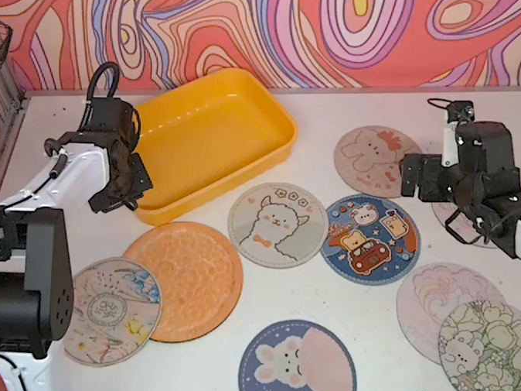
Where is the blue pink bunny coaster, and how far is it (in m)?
(297, 378), 0.851 m
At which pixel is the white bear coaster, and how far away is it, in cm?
(272, 224), 101.9 cm
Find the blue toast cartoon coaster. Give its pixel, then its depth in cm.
(368, 239), 100.2 cm
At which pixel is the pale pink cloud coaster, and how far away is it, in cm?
(427, 293), 93.8 cm
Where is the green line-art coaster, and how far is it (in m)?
(484, 346), 0.879 m
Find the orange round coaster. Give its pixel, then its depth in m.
(199, 276), 0.950 m
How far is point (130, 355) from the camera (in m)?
0.873
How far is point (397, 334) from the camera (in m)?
0.896
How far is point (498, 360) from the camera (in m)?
0.864
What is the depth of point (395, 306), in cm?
92.5
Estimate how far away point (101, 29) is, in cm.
114.8
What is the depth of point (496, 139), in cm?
68.0
